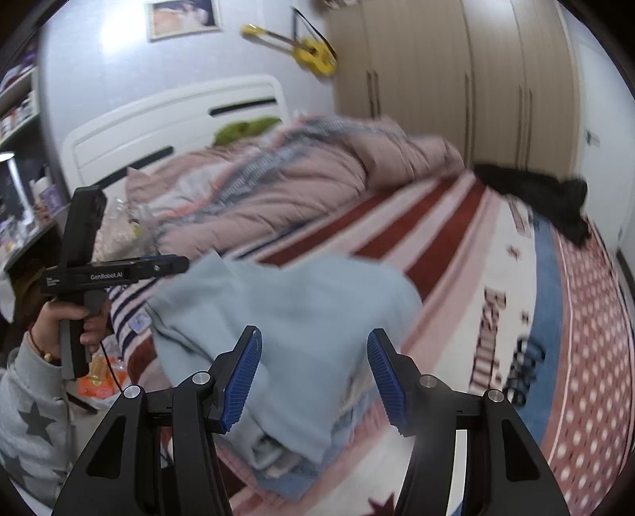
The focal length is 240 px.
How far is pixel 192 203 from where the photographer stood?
78.4 cm

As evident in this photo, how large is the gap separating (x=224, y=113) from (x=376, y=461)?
1.65 metres

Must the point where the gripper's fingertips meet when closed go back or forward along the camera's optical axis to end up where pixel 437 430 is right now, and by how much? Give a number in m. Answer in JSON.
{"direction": "back", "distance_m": 0.078}

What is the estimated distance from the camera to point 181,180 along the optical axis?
2.622 ft

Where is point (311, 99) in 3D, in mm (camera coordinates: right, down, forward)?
(-2, -1517, 1787)

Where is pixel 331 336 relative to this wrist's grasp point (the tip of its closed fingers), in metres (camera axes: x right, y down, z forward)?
(0.013, 0.009, 0.036)

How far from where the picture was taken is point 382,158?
2.450 feet

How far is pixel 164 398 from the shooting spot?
0.211 ft

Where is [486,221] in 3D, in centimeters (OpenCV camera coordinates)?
(52.3, -14.6, 58.6)

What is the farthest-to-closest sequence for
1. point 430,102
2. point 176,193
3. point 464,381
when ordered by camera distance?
1. point 430,102
2. point 176,193
3. point 464,381

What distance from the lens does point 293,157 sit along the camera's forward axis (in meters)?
0.75

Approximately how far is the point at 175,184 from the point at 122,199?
0.45m

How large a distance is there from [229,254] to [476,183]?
3.274ft

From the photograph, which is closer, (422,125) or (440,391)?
(440,391)

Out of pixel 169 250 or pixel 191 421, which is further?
pixel 169 250

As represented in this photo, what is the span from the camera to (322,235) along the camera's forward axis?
63.8cm

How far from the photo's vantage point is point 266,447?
118 millimetres

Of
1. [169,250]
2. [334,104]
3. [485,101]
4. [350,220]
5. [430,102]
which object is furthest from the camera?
[334,104]

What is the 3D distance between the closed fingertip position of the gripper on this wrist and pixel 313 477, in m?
0.16

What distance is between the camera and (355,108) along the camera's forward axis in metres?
1.88

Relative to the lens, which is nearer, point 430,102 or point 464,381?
point 464,381

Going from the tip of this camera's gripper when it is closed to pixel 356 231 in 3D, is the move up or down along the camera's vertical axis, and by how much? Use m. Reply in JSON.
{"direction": "up", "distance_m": 0.139}

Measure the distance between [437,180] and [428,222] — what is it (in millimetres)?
405

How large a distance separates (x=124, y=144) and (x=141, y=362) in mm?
1117

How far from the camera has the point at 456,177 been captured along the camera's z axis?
35.20 inches

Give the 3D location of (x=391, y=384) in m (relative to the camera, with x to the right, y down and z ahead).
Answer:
(0.029, 0.042, 0.080)

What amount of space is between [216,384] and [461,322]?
15.69 inches
